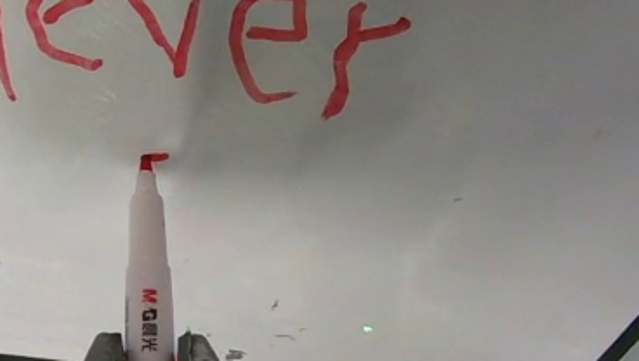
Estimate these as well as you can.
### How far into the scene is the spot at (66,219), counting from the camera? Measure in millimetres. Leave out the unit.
197

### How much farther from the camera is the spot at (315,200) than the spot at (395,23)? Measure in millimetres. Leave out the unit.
32

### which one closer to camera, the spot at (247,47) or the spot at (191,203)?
spot at (247,47)

